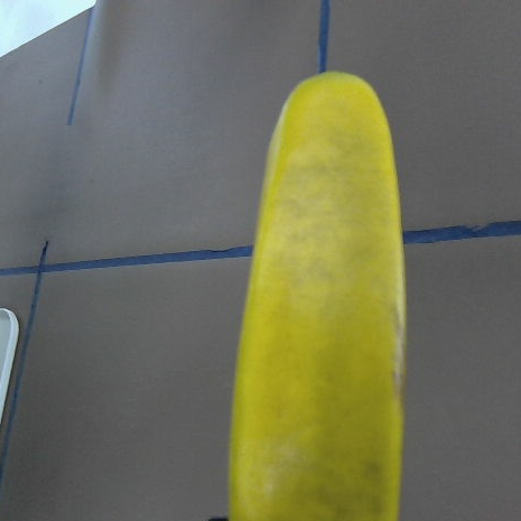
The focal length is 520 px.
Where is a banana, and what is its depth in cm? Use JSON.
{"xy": [316, 434], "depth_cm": 10.3}
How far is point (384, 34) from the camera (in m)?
0.44
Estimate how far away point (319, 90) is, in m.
0.14
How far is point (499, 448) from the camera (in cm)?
32.1
